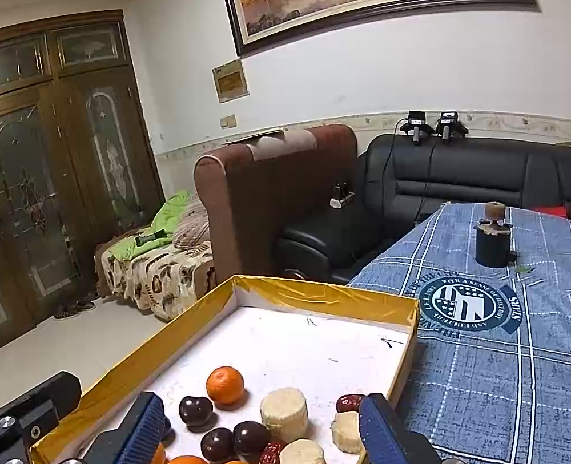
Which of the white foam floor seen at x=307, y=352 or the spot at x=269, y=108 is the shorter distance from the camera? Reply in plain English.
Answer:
The white foam floor seen at x=307, y=352.
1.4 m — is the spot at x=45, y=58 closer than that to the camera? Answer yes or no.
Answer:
No
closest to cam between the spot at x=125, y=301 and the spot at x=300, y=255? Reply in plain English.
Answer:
The spot at x=300, y=255 sits closer.
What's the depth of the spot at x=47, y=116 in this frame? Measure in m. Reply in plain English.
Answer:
Estimated at 2.34 m.
